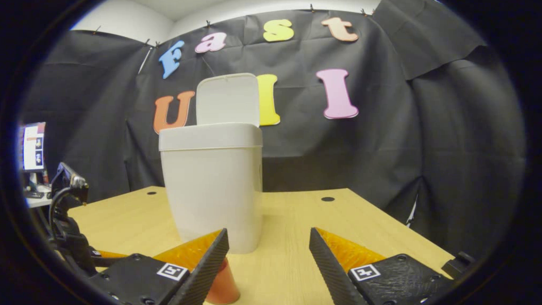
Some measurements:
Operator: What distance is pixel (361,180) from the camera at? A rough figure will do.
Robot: 72 cm.
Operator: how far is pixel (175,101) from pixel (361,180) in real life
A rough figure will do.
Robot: 115 cm.
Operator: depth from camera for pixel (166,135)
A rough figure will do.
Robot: 27 cm.
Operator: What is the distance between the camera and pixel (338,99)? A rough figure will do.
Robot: 72 cm.
